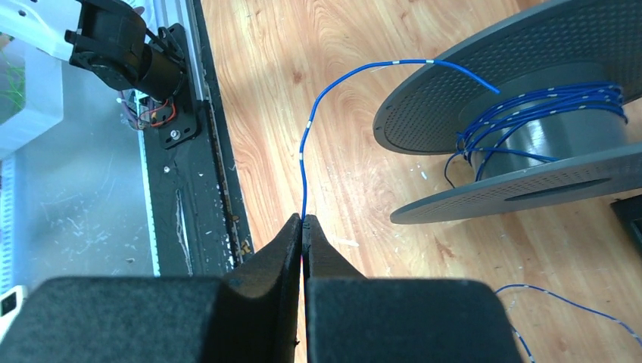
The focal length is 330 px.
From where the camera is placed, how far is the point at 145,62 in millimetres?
420

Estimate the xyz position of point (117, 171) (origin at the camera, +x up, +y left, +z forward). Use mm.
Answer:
(13, 316, 510)

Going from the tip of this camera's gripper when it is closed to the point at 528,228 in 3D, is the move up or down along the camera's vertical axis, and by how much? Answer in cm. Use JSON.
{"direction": "down", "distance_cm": 2.4}

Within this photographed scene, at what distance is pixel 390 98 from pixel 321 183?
0.649ft

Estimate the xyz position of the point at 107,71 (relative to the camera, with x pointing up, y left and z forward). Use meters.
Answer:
(0.127, 0.246, 0.378)

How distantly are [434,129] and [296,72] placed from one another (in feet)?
0.741

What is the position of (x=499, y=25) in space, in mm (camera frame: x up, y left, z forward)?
(64, -75, 133)

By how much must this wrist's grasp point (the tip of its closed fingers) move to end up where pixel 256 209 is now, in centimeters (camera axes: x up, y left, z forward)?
(-1.7, 6.9, 24.8)

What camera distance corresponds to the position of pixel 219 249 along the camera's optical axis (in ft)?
1.340

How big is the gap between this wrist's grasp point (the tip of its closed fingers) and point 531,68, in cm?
14.4

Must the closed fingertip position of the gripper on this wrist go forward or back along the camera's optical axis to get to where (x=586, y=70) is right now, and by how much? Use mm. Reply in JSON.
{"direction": "forward", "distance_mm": 22}

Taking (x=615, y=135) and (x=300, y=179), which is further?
(x=300, y=179)

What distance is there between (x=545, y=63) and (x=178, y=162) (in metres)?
0.431

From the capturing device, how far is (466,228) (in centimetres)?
30.2

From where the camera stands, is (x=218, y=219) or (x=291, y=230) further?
(x=218, y=219)

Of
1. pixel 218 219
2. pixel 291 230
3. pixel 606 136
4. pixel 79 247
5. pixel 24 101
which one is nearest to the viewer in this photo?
pixel 291 230

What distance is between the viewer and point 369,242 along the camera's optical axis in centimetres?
33.6

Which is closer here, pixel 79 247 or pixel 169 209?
pixel 169 209

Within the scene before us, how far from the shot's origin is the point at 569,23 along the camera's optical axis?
0.137 m

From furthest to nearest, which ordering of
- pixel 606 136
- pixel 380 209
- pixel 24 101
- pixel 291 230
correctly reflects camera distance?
1. pixel 24 101
2. pixel 380 209
3. pixel 606 136
4. pixel 291 230

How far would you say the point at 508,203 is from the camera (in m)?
0.202

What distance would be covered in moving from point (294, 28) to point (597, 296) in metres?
0.420

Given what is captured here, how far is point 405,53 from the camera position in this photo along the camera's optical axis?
357 millimetres

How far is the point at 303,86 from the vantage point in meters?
0.403

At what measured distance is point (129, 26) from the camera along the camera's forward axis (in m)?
0.374

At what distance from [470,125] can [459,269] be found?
6.16 inches

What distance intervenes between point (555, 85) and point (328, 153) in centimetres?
23.2
